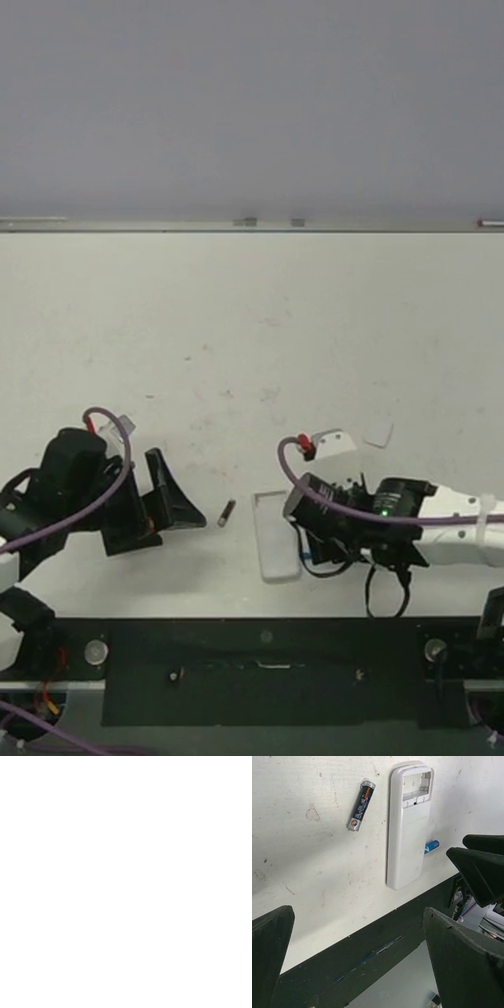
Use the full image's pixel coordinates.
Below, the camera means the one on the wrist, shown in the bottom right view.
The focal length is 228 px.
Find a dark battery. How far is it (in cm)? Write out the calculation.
Location: (360, 798)
Edges: (353, 830), (369, 781)
Span in the image = √((369 - 353)² + (830 - 781)²) = 52 px
True span ≈ 4.3 cm
Distance from the camera = focal length · true span / span in the image = 228 · 4.3 / 52 = 18.9 cm
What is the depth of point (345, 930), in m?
0.259
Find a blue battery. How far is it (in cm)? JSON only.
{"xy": [431, 847], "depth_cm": 30.9}
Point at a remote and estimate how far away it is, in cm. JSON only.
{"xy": [408, 829], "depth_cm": 23.5}
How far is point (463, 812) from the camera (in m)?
0.349
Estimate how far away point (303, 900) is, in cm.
19.9
